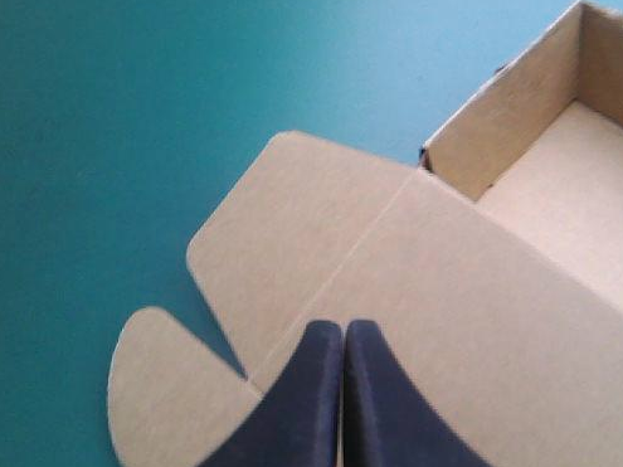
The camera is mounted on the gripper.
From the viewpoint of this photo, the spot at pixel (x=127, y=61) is 58.6 cm away.
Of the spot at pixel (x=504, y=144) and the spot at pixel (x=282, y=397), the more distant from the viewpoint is the spot at pixel (x=504, y=144).
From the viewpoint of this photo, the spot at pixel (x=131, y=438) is 42.3 cm away.
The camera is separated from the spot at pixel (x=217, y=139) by 53.7 cm.
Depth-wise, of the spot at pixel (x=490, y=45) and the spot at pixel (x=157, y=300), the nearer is the spot at pixel (x=157, y=300).
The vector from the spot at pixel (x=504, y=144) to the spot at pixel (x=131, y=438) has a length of 33.6 cm.
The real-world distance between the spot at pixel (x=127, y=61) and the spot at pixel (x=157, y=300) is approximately 24.6 cm.
